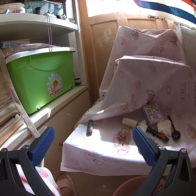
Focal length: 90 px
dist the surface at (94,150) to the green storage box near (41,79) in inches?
The distance is about 14.0in.

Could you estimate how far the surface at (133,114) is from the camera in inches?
The camera is 12.7in from the surface at (133,114).

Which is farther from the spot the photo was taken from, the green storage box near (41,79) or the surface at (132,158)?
Farther: the green storage box near (41,79)

